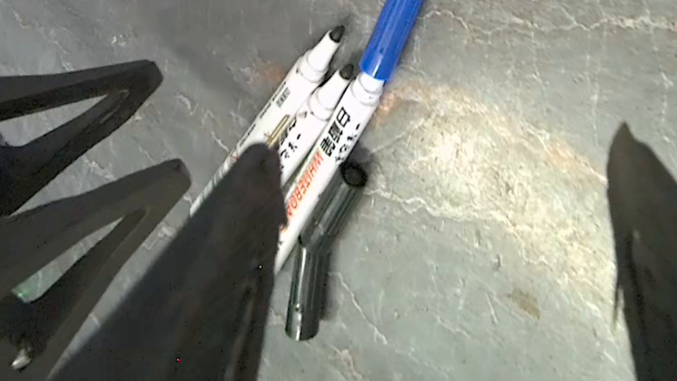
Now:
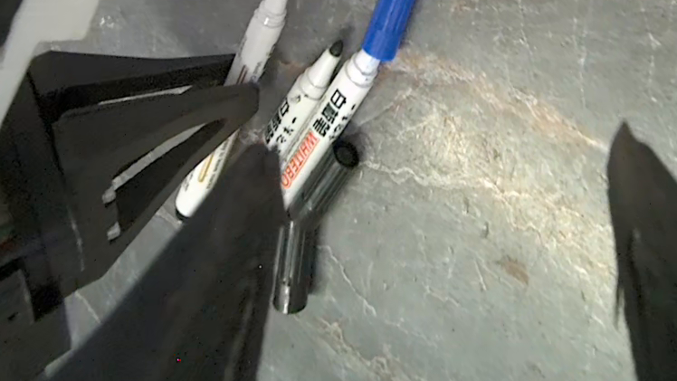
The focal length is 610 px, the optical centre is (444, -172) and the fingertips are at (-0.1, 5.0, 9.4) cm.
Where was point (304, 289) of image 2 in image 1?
[316, 315]
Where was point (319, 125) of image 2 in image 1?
[325, 144]
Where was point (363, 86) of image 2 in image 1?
[368, 105]
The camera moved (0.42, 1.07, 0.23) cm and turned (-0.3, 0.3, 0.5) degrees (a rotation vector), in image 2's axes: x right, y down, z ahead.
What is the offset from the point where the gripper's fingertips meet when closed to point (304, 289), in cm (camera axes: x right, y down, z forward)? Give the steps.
In image 1: (316, 315)
Lens distortion: small
Without the rotation = (316, 315) rotated by (0.3, -0.3, -0.5) degrees = (317, 311)
Parallax in y = 311 - 289 = 22 px
Pixels from centre = 311 - (-172) = 483 px
Depth = (focal length · move down - pixels from centre · move ahead) / parallax = (610 · 1.07 - 483 · 0.23) / 22 = (652.7 - 111.09) / 22 = 541.61 / 22 = 24.6 cm
Right of the camera ≈ -5.7 cm
Down from the camera ≈ 17.4 cm
Offset = (right, down, depth) - fingertips = (-5.7, 17.4, 24.6) - (-0.1, 5.0, 9.4) = (-5.6, 12.4, 15.2) cm
Between the fingers? no
